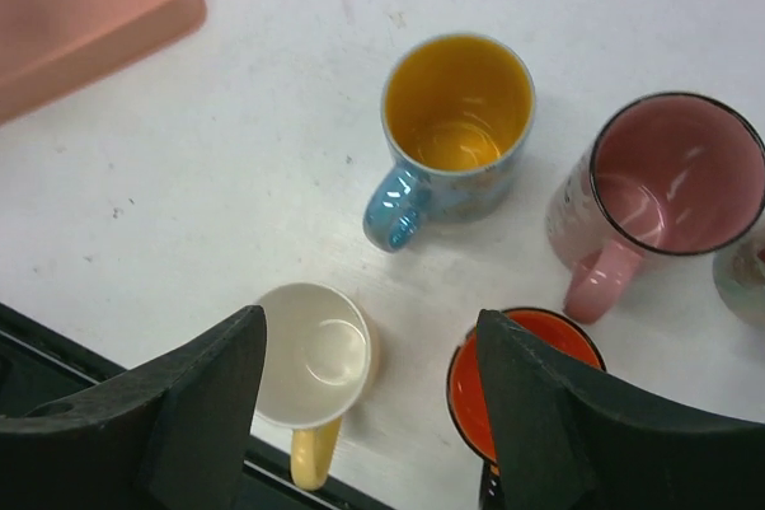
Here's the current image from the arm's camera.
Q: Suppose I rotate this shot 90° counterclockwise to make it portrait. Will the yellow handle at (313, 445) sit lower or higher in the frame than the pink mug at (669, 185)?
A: lower
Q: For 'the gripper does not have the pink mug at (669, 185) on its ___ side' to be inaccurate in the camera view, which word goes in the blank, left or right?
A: right
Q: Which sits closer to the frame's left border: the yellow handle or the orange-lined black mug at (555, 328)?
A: the yellow handle
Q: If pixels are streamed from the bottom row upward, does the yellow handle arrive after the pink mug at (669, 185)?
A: no
